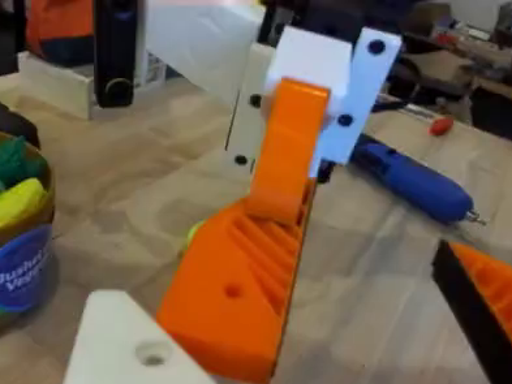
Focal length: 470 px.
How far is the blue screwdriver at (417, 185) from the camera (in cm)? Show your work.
Actual size ~ 4.5 cm
Edge pixels: (408, 200), (430, 168)
Size in pixels = sqrt((430 - 408)**2 + (200 - 168)**2) = 39 px
Distance from the camera = focal length * actual size / size in pixels = 470 * 4.5 / 39 = 54.2 cm
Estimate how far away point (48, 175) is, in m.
0.320
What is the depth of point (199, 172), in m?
0.554
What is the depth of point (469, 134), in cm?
82.2
